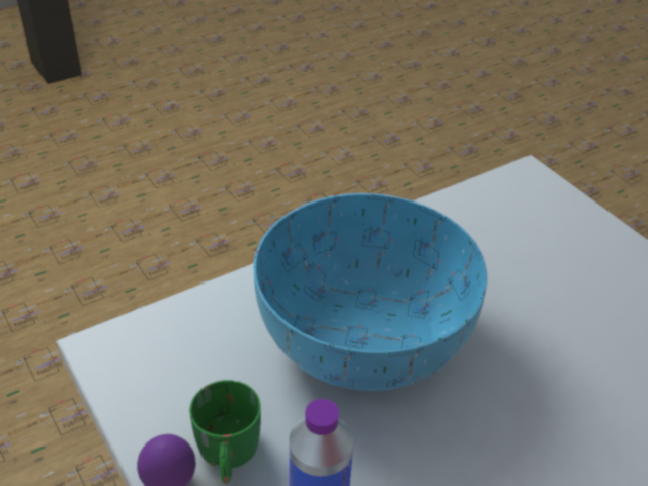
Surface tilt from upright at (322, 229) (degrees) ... 11°
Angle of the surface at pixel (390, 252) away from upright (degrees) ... 29°
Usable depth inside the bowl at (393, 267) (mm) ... 108 millimetres
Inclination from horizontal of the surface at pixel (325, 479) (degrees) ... 90°
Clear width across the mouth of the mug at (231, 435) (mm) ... 66 millimetres
